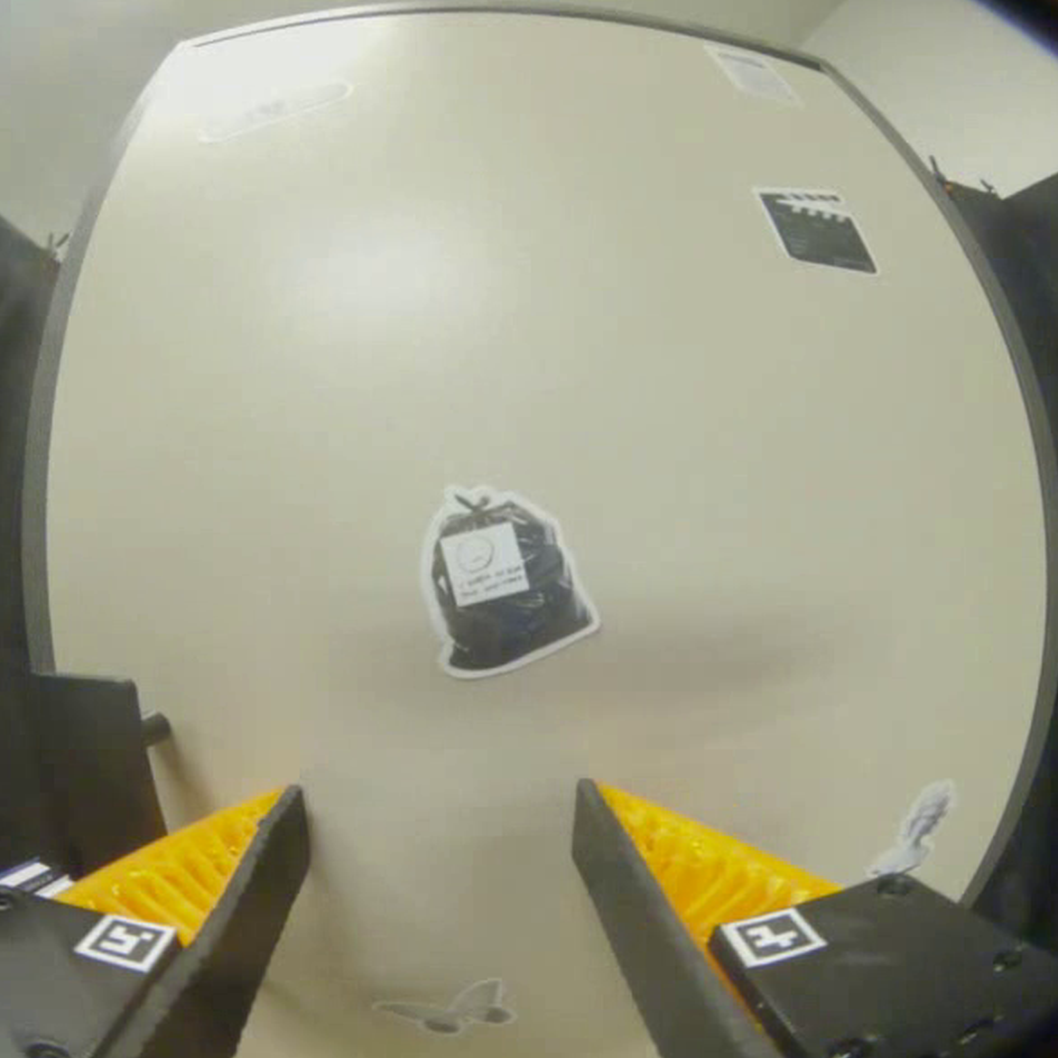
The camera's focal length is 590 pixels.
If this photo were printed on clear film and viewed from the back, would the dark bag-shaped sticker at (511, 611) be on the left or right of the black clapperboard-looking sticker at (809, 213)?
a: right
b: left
a
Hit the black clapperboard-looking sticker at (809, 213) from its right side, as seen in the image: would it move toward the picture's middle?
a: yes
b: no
a
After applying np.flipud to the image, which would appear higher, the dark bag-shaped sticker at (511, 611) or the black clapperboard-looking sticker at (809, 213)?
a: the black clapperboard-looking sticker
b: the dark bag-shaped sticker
b
